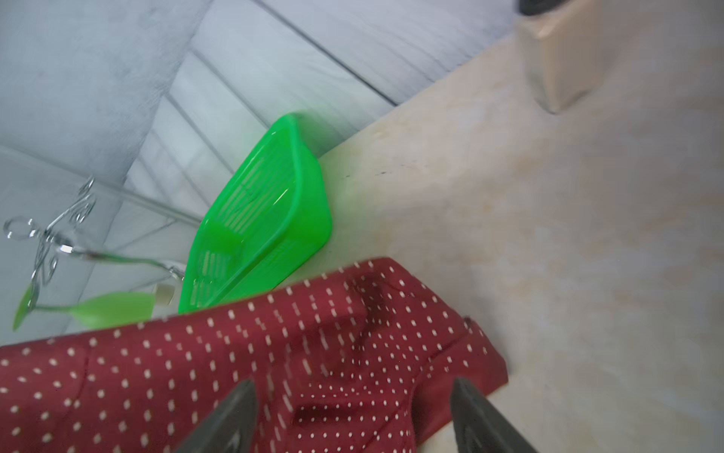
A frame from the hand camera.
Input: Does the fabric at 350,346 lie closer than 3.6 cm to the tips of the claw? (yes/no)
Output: no
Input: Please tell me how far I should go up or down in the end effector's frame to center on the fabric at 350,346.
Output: down by 5.7 cm
